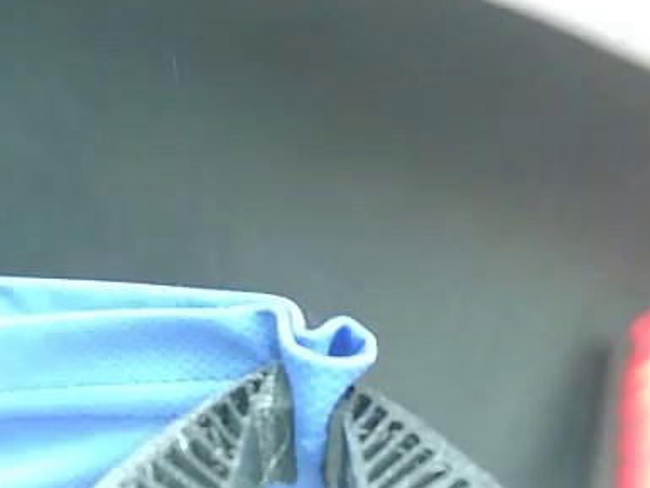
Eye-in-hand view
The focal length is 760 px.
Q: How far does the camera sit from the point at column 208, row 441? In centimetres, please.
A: 11.1 cm.
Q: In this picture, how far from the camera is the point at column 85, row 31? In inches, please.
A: 12.9 in.
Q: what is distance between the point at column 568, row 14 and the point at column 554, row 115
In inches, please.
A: 2.2 in.
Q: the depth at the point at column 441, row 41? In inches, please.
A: 13.4 in.
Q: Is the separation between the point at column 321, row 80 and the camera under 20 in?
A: Yes.
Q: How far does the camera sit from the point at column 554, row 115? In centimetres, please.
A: 33.5 cm.
